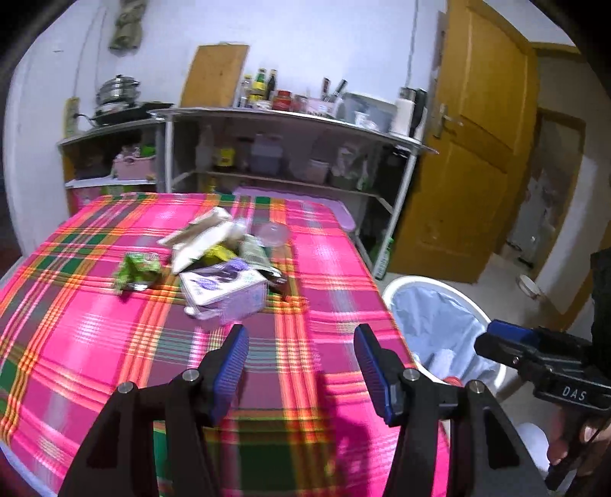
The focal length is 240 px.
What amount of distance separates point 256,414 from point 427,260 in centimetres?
135.6

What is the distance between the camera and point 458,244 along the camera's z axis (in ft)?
3.951

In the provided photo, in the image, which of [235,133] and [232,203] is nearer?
[232,203]

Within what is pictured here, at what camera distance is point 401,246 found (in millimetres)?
1192

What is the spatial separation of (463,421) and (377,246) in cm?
116.7

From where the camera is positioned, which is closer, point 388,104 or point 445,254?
point 388,104

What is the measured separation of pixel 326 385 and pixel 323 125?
0.933 metres

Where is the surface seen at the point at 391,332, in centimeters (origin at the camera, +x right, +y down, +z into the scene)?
(9.6, 7.1, 23.6)

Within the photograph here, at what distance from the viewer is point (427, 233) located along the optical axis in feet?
3.790

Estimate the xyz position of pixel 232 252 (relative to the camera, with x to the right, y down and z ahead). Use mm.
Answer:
(-83, -17, 269)

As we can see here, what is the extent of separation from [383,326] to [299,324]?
93 mm

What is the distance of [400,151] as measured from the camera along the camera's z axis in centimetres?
116.8

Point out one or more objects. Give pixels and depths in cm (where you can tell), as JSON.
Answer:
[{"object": "purple-and-white box", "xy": [225, 294], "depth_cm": 19.5}, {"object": "white bin", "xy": [439, 317], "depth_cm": 39.2}, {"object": "clear cup", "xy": [273, 234]}, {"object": "table", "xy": [76, 344]}, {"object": "green wrapper", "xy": [138, 270], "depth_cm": 20.2}]

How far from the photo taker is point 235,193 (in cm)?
105.0

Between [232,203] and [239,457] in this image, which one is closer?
[239,457]

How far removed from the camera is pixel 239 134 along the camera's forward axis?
1.034m

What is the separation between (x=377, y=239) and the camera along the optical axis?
3.980 ft

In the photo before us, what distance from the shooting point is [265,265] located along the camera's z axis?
255 millimetres
